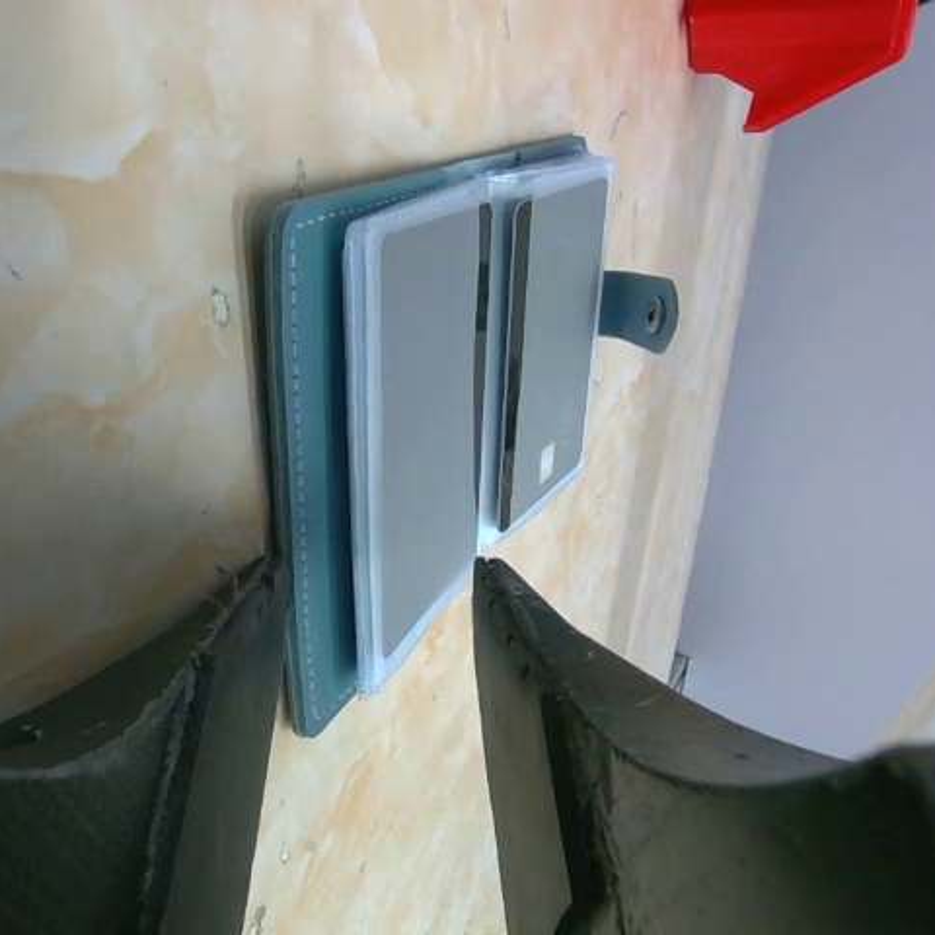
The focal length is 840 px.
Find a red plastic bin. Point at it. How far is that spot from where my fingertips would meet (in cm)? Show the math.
Where the fingertips would meet: at (368, 576), depth ≈ 14.9 cm
Red plastic bin: at (799, 49), depth ≈ 31.6 cm
Ahead = object depth − fingertip depth = 31.6 − 14.9 = 16.7 cm
Right of the fingertips ≈ 16.4 cm
Down from the fingertips ≈ -17.8 cm
Straight-line distance = √(ahead² + right² + down²) = √(16.7² + 16.4² + (-17.8)²) = 29.4 cm
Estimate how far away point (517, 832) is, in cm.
9.9
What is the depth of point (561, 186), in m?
0.21
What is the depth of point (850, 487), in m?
0.69
